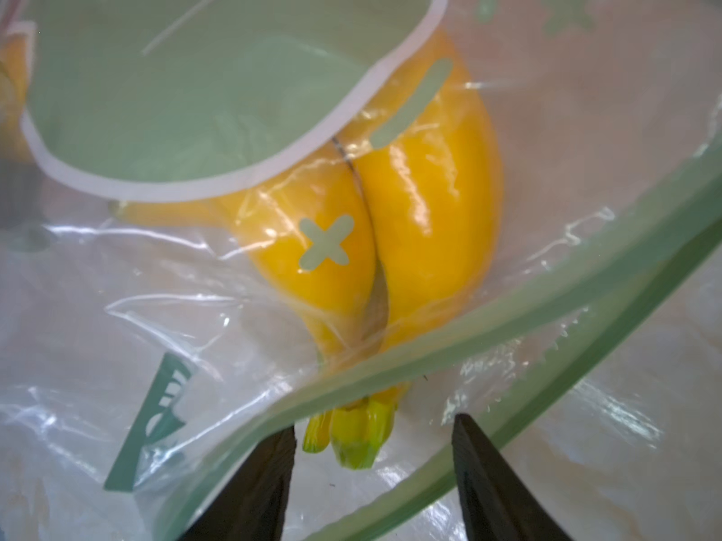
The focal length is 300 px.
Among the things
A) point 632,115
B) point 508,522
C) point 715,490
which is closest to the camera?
point 508,522

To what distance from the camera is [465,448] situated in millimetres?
84

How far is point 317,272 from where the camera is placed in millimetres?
99

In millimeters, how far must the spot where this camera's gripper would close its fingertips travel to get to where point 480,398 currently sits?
63

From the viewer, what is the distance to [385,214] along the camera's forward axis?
9.9 cm

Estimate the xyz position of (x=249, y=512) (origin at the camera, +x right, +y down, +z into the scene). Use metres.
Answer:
(-0.023, 0.048, 0.065)

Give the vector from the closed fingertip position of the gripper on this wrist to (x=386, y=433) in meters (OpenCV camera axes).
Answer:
(0.007, 0.007, 0.015)

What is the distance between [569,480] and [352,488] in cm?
9.2

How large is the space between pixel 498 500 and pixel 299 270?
7.4 cm

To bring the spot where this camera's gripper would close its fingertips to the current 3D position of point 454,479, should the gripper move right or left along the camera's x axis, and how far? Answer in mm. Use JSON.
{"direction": "right", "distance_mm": 38}

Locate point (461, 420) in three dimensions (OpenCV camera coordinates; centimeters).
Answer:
(3.0, 4.1, 8.9)

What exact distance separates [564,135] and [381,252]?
10.3 cm

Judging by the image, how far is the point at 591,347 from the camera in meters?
0.123

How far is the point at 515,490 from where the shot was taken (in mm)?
66

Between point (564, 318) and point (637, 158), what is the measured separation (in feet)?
0.229

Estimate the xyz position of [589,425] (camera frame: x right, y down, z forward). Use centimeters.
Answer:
(9.1, 5.8, 12.0)

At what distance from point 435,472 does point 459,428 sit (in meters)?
0.061

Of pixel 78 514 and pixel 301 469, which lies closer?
pixel 301 469

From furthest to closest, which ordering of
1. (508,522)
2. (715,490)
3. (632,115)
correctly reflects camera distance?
(632,115) > (715,490) > (508,522)

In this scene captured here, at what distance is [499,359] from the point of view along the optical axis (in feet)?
0.437

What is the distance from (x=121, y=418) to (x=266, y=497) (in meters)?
0.170

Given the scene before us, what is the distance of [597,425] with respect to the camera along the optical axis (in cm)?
11.9

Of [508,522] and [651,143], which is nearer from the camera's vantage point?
[508,522]

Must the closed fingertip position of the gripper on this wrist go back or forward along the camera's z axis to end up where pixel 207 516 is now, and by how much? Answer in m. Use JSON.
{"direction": "back", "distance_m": 0.035}

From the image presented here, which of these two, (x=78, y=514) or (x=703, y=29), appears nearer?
(x=703, y=29)

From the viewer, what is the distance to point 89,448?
0.195 m

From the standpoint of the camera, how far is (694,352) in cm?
11.2
